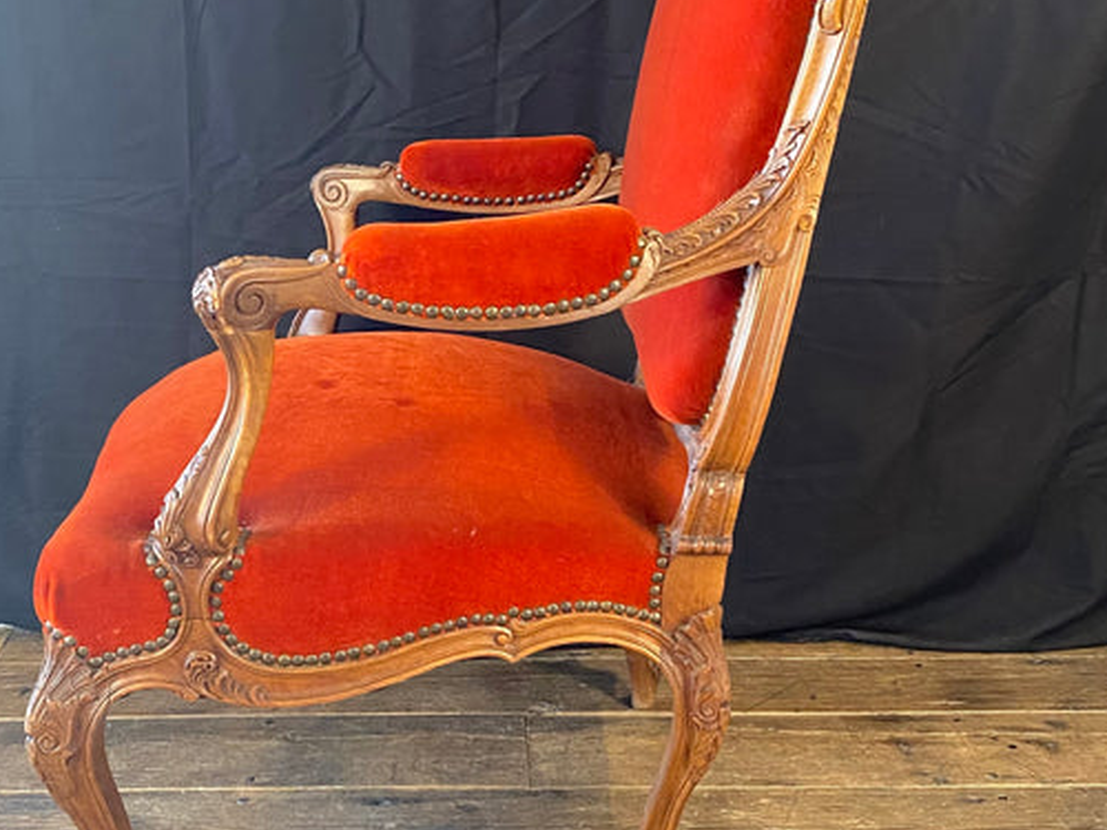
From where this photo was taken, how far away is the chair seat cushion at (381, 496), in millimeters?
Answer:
1262 mm
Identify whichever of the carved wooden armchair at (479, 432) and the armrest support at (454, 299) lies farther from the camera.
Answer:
the carved wooden armchair
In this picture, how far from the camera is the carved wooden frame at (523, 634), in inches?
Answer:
50.4 in
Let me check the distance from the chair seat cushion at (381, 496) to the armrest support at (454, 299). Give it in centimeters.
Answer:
19.7 cm
